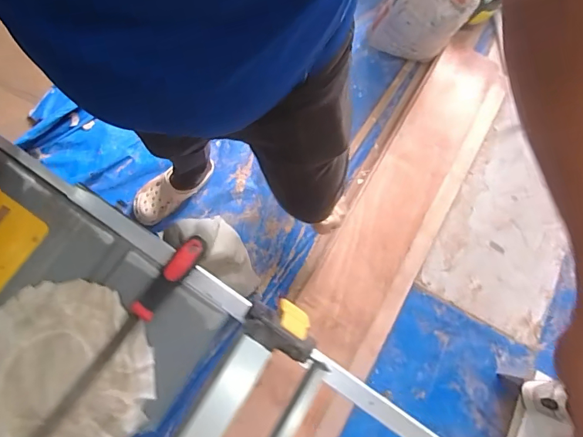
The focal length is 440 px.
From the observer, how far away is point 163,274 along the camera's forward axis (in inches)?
19.24

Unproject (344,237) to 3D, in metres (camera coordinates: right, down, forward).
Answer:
(0.154, 0.050, 1.422)

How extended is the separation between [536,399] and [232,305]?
3.342ft

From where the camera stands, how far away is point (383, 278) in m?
1.396

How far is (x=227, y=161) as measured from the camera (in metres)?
1.422

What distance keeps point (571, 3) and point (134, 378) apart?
502 mm

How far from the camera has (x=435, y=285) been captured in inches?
57.75

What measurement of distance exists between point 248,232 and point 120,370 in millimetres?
940

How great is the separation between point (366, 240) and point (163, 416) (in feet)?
3.353

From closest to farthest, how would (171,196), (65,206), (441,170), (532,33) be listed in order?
(532,33)
(65,206)
(171,196)
(441,170)

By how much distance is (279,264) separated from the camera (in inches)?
54.79

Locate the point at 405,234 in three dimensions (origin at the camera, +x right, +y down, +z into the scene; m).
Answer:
(0.342, 0.039, 1.437)

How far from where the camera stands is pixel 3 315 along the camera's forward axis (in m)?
0.448

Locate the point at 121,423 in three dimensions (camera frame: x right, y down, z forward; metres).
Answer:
(-0.177, 0.208, 0.458)

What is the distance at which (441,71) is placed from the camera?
5.139 feet

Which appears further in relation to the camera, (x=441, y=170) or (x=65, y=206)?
(x=441, y=170)

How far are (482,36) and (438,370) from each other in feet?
3.986

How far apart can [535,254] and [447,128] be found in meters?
0.498

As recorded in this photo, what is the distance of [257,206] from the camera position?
4.668 feet

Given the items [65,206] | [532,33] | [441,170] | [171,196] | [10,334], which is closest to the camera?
[532,33]

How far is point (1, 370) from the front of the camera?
43.9 cm

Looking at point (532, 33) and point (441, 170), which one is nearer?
point (532, 33)
